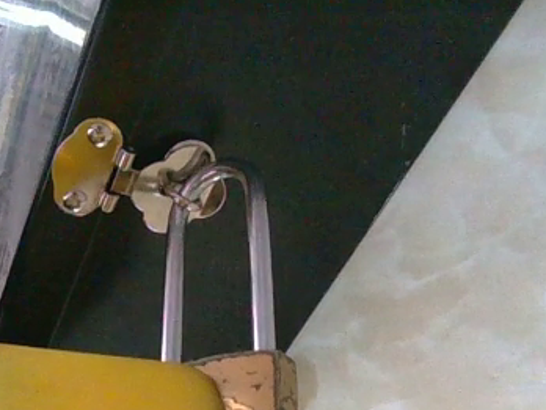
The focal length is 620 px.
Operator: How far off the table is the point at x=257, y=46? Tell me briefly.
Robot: Its height is 0.054m.
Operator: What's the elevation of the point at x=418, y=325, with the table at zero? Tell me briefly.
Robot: Its height is 0.000m.
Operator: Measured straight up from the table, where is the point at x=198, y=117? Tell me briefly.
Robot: Its height is 0.059m.
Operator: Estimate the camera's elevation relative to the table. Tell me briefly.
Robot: It's 0.110m up.
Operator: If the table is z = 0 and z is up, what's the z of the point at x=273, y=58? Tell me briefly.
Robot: Its height is 0.049m.
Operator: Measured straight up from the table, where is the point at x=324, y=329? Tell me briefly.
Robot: Its height is 0.000m.
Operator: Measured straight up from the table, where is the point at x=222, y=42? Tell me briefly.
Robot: It's 0.061m up.
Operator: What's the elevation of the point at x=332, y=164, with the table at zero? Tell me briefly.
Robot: It's 0.022m up.
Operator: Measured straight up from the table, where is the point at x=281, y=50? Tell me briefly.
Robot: Its height is 0.048m.
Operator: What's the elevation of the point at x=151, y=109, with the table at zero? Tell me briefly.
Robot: Its height is 0.069m.
